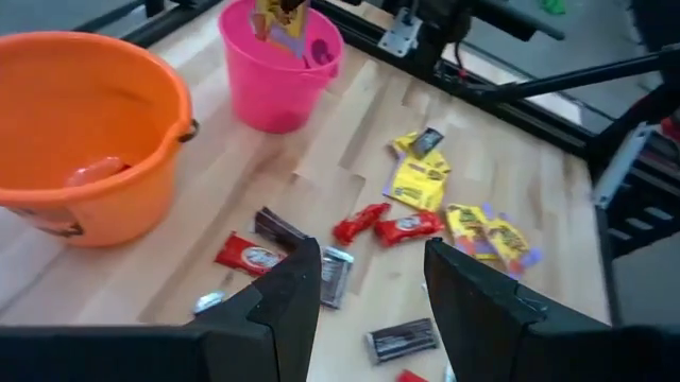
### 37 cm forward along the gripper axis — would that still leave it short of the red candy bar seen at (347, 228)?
No.

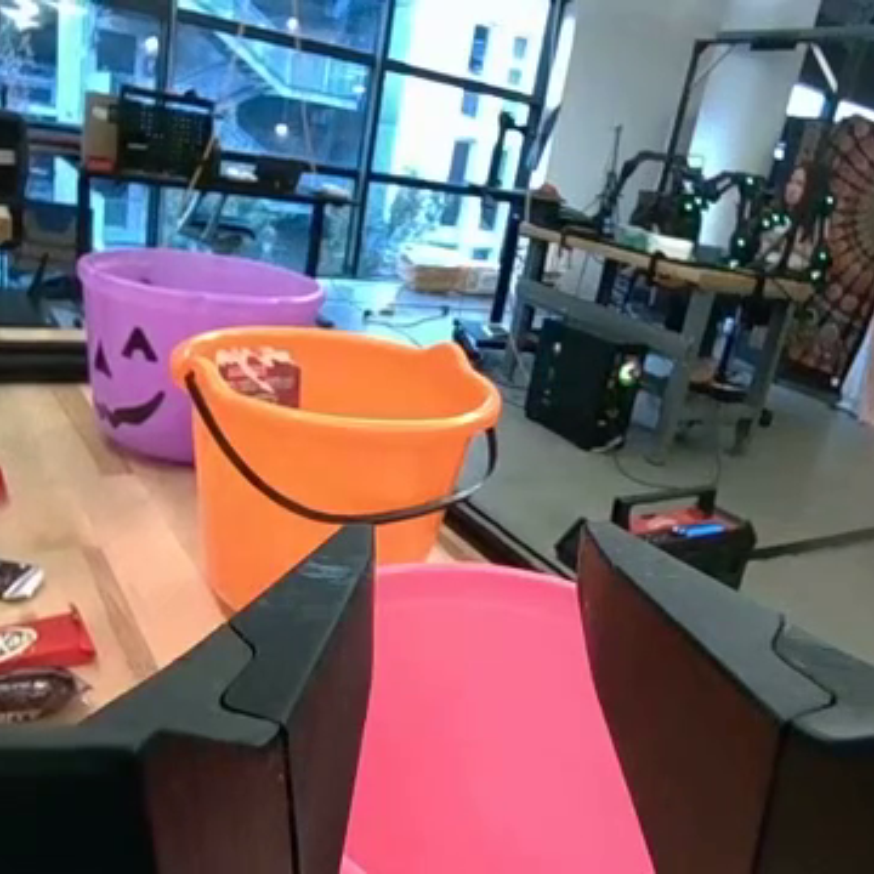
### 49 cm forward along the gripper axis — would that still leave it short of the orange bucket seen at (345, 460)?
No.

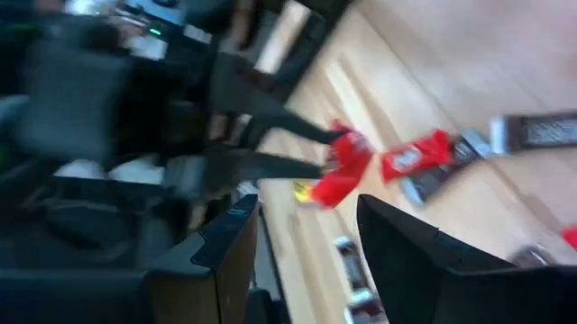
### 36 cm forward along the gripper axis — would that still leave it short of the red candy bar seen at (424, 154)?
No.

